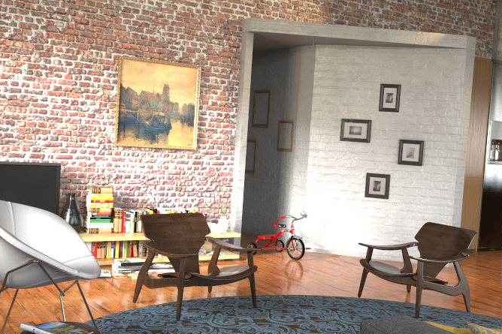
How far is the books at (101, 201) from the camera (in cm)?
771.0
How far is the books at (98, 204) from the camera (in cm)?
771.6
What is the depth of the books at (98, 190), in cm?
771.7
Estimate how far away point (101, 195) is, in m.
7.697
